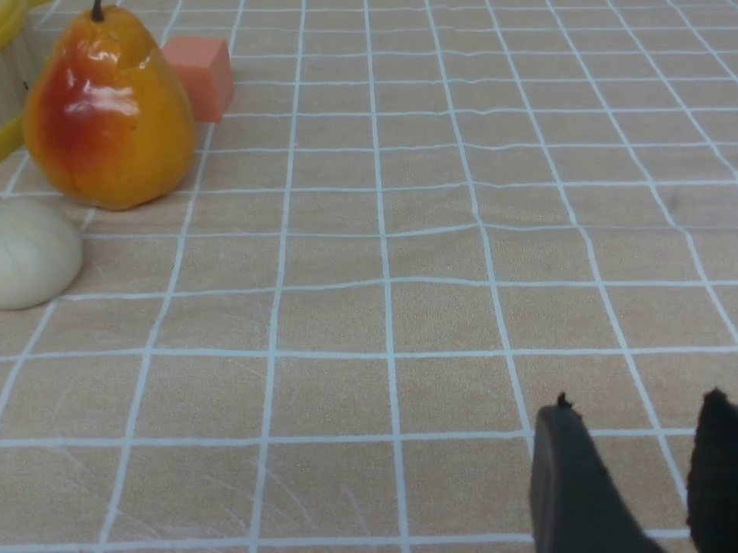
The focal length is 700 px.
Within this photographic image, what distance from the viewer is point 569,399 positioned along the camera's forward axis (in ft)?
0.851

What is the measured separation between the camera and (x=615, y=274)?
1.022 ft

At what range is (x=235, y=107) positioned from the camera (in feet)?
1.395

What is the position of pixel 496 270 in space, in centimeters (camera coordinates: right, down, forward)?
(5.7, -0.3, 31.3)

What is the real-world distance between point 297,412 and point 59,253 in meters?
0.126

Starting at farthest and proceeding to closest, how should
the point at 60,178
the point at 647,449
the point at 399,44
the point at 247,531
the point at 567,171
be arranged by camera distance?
the point at 399,44, the point at 567,171, the point at 60,178, the point at 647,449, the point at 247,531

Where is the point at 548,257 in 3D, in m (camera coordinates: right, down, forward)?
(0.082, -0.009, 0.320)

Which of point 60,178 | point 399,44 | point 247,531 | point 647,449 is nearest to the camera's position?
point 247,531

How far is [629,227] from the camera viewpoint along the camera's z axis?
1.101 feet

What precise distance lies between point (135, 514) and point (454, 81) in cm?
32.8

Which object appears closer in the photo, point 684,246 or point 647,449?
point 647,449

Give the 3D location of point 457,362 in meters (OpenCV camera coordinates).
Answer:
(0.035, 0.034, 0.273)

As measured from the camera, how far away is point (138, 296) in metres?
0.302

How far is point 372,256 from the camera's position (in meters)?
0.320

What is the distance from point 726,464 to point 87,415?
219 mm

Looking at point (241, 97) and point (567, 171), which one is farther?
point (241, 97)

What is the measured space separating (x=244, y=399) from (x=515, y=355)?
0.107 meters

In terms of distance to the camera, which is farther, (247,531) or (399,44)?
(399,44)

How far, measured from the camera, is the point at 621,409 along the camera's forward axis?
0.841 feet

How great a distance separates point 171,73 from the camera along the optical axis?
33.1 centimetres

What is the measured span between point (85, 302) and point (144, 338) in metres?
0.037

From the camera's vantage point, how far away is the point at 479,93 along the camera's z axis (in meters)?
0.438

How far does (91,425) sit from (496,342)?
157 millimetres
